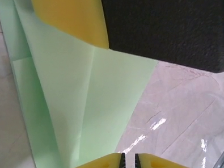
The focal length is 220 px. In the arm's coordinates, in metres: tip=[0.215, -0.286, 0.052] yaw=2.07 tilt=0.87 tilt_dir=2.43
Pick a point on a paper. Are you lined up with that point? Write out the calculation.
Paper: pixel (63, 91)
Where the gripper would land if lowered straight down: (78, 139)
Offset right in the image ≈ -0.007 m
Offset up in the image ≈ 0.028 m
Image right, in the arm's axes = (cos(yaw), sin(yaw)) = (cos(2.07), sin(2.07)) = (-0.479, 0.878)
Image up, in the arm's axes = (-sin(yaw), cos(yaw)) = (-0.878, -0.479)
Move = offset right · image right + offset up · image up = -0.007 · (-0.479, 0.878) + 0.028 · (-0.878, -0.479) = (-0.021, -0.020) m
Target = tip + move = (0.215, -0.286) + (-0.021, -0.020) = (0.194, -0.306) m
Distance to move = √((-0.021)² + (-0.020)²) = 0.029 m
Lined up (within 0.02 m)? 0.029 ≥ 0.02, so no
